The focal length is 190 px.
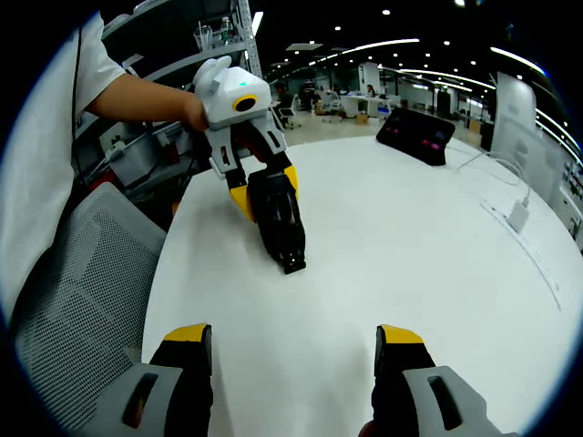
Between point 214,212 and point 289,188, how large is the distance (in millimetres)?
188

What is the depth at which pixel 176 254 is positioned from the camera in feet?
0.842

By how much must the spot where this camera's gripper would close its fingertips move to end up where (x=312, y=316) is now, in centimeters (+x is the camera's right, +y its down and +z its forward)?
(1.3, 1.4, 3.5)

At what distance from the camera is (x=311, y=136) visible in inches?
114.51

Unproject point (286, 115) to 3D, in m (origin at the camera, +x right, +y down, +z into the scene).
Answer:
(-0.176, -2.755, 3.975)

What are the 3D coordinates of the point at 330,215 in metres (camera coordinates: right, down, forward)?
(0.052, -0.023, 0.273)

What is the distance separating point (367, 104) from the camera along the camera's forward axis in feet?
11.273

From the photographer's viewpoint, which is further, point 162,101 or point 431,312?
point 162,101

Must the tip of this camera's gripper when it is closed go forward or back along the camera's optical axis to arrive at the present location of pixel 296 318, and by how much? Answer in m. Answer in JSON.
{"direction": "forward", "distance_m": 0.036}

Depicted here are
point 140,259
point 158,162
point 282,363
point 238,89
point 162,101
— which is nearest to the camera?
point 282,363

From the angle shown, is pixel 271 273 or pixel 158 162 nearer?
pixel 271 273

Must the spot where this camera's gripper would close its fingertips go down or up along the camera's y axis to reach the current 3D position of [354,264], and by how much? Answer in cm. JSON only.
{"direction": "up", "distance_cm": 2.6}

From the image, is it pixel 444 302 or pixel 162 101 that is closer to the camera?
pixel 444 302

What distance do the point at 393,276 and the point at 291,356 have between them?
126mm

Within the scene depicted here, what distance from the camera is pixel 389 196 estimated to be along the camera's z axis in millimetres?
289

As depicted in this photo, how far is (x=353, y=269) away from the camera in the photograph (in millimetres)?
195

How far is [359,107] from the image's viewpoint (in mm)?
3619

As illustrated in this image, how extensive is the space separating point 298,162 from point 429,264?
1.193 feet

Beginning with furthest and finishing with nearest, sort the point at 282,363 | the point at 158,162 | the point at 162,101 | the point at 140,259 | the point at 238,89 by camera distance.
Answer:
the point at 158,162 → the point at 140,259 → the point at 162,101 → the point at 238,89 → the point at 282,363

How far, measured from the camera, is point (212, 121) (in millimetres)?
181

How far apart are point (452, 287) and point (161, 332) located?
31.9 centimetres

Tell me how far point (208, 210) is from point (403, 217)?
33.3 centimetres

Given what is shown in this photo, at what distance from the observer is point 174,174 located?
3.224 feet

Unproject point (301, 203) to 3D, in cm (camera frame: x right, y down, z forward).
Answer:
(1.3, -4.5, 30.9)

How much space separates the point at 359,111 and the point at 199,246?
4687 mm

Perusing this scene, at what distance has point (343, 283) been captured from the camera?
0.604ft

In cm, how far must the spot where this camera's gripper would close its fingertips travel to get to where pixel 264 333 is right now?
5.0
